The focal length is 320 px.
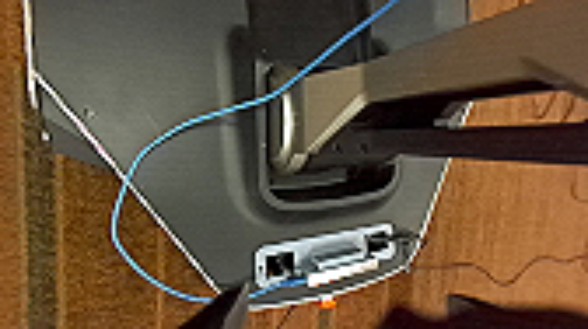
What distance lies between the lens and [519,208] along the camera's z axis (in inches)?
48.99

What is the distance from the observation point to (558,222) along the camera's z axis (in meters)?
1.373

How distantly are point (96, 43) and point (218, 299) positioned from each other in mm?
325

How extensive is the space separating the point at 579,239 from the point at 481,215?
2.408 ft

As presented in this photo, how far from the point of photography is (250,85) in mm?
370

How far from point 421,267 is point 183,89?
0.981 metres

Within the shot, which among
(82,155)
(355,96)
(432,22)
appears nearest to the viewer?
(355,96)

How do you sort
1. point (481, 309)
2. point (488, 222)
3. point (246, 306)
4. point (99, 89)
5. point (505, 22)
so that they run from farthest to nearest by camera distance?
point (488, 222), point (99, 89), point (505, 22), point (246, 306), point (481, 309)

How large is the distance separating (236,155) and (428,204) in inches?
13.16

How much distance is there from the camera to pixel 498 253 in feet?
3.999

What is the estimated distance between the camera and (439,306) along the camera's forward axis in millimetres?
1079

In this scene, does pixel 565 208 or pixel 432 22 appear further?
pixel 565 208

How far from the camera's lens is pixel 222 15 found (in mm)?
374

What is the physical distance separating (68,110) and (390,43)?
16.93 inches

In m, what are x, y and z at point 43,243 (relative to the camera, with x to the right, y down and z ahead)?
(-0.456, 0.143, 0.578)

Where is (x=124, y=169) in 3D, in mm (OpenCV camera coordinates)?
(-179, 5, 336)

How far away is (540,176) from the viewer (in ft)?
4.180

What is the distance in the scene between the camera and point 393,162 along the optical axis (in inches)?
18.02

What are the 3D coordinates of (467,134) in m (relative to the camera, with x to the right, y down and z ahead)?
(0.097, -0.017, 0.177)

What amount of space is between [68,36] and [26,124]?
0.335 metres

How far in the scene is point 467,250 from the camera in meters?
1.139

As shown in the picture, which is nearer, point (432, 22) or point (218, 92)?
point (218, 92)

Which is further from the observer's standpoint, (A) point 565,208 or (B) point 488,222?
(A) point 565,208
